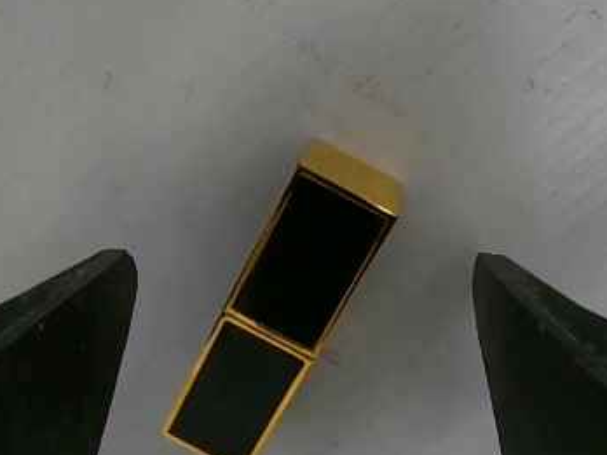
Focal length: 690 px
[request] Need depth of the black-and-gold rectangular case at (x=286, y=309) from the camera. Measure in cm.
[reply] 14.4 centimeters
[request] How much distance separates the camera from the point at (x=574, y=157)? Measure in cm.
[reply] 14.5 centimeters
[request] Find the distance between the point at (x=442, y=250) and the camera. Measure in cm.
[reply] 15.7 centimeters
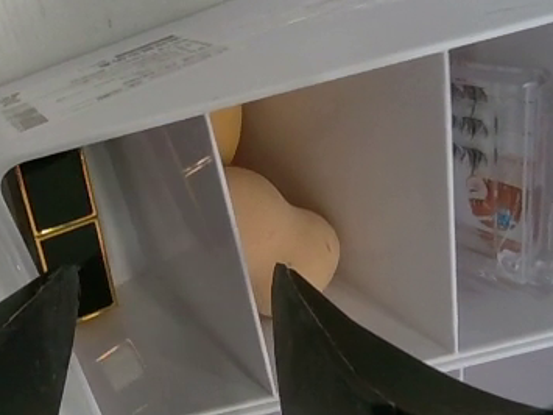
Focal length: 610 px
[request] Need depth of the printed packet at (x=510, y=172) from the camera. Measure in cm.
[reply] 17.9 centimeters
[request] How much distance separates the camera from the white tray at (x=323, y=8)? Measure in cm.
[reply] 18.8 centimeters
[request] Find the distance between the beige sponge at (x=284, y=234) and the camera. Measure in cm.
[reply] 19.4 centimeters
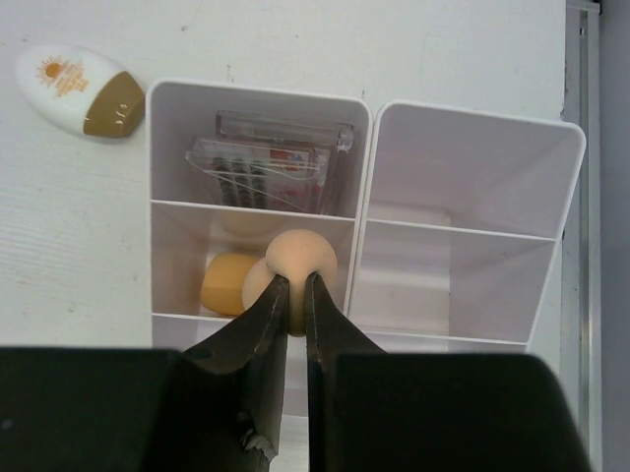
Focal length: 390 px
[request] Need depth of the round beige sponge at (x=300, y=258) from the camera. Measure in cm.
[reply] 14.5 centimeters
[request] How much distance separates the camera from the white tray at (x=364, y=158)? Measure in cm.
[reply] 16.6 centimeters
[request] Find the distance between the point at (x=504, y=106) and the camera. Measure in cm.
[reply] 32.2 centimeters
